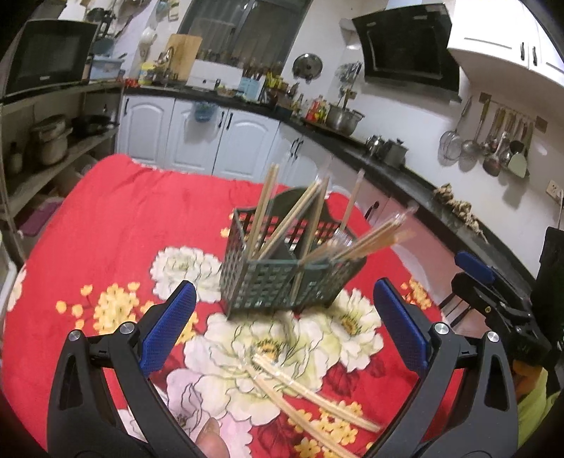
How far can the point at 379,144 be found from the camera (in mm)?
1153

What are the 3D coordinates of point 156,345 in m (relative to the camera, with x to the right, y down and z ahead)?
(-0.049, 0.048, 0.065)

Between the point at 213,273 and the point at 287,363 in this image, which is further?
the point at 213,273

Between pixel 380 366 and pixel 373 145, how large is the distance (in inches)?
48.23

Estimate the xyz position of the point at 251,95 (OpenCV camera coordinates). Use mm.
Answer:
(-292, -1232, 1798)

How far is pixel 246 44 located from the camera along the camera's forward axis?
1.584 meters

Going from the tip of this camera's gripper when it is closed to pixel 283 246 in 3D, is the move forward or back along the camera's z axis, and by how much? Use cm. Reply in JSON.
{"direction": "forward", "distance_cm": 13.1}

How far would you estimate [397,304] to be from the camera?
8.5 cm

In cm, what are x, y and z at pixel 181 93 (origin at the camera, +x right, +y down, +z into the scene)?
(-71.0, -92.8, 121.2)

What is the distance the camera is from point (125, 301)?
8.16 inches

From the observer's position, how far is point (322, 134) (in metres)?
1.127

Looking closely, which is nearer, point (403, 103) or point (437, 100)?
point (437, 100)

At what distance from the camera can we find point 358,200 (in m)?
0.772

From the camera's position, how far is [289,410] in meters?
0.170

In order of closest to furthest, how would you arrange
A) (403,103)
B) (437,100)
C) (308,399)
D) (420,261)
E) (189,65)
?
(308,399) → (420,261) → (437,100) → (403,103) → (189,65)

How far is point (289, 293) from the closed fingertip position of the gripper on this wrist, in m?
0.160

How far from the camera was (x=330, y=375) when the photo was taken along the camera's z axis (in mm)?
224

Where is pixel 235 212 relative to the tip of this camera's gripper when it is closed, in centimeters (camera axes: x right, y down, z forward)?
(-5.3, -4.9, 11.4)

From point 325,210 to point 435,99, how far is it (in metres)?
1.287

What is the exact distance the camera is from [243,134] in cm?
153.9

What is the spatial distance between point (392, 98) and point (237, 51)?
1515 mm

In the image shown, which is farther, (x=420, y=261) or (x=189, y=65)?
(x=189, y=65)

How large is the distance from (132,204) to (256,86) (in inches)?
75.72

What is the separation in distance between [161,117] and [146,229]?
1.383 m

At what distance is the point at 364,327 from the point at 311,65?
2274 millimetres

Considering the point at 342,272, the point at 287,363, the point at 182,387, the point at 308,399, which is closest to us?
the point at 182,387

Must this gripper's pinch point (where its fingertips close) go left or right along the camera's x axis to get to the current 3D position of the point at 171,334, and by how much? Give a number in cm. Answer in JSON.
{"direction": "left", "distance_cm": 4.9}
